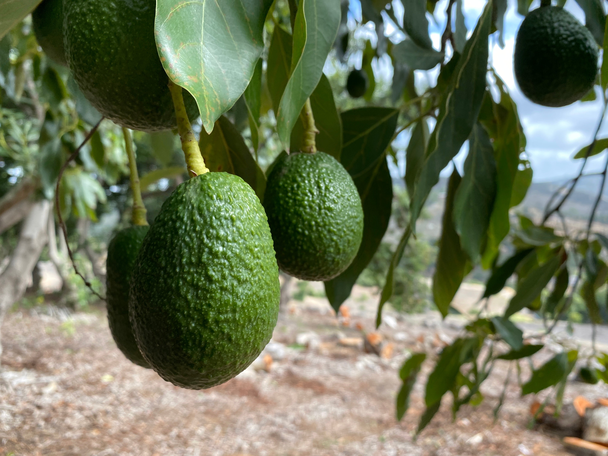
What's the depth to the green leaf at (368, 184)?
=> 48.3 centimetres
in the picture how much farther away the avocado stem at (134, 182) is than the unripe avocado at (205, 284)
=> 8.4 centimetres
Compared with the twig at (58, 208), is the surface at (531, 41) closer to the camera?
=> no
The surface at (295, 188) vs the surface at (119, 86): is the first one nearer the camera?
=> no
The surface at (444, 278) — depth?
=> 54.7 centimetres
how far away is the twig at (58, 208) from the unripe avocado at (205, 284)
=> 15.1 centimetres
